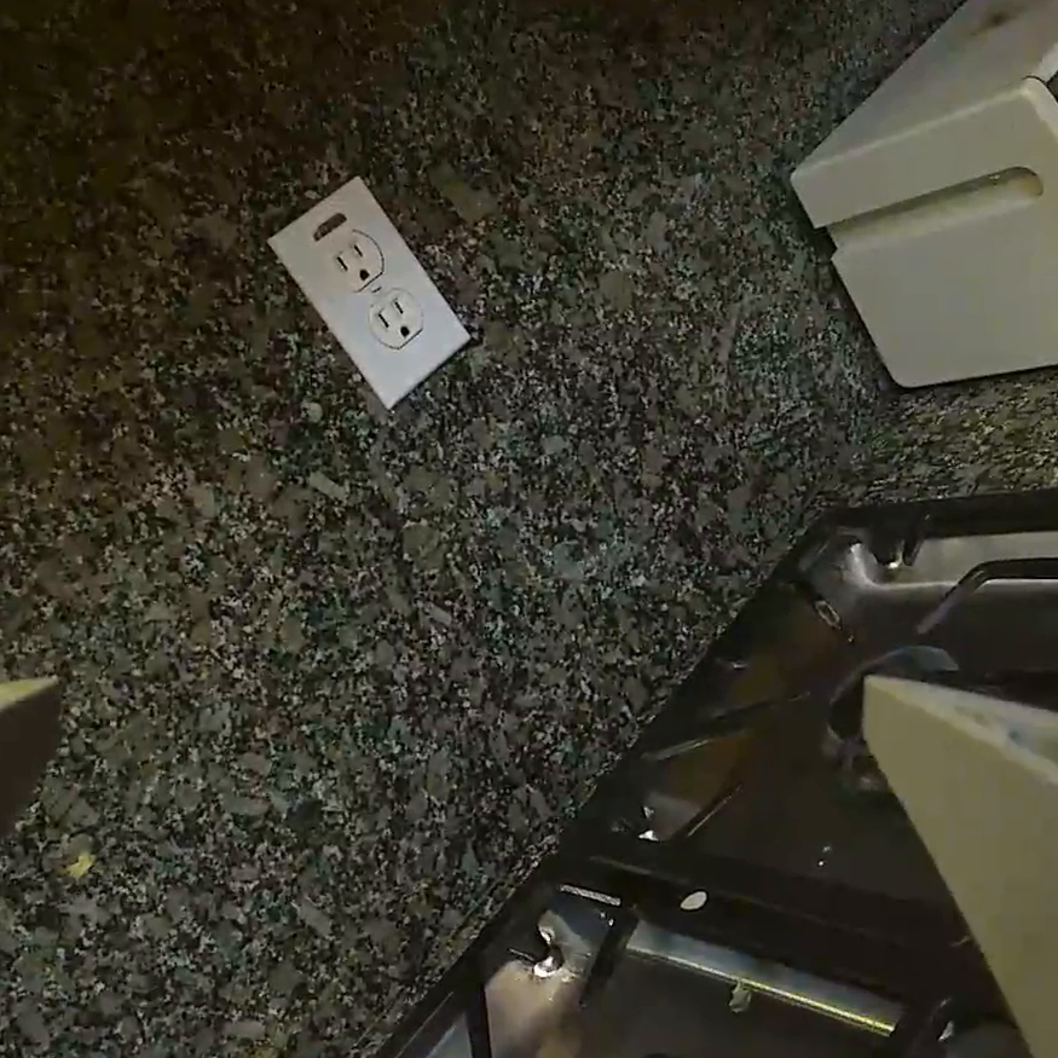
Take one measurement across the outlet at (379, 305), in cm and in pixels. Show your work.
Real size ≈ 11.2 cm
Opposite edges: (312, 208), (427, 375)
Size in pixels = √((427 − 312)² + (375 − 208)²) = 203 px
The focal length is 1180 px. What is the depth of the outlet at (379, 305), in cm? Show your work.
Distance from the camera = focal length × real size ÷ size in pixels = 1180 × 11.2 ÷ 203 = 65.1 cm
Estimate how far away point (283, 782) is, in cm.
58.7
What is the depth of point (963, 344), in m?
0.781
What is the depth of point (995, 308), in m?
0.747
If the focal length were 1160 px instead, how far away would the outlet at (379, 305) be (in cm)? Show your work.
Distance from the camera = focal length × real size ÷ size in pixels = 1160 × 11.2 ÷ 203 = 64.0 cm
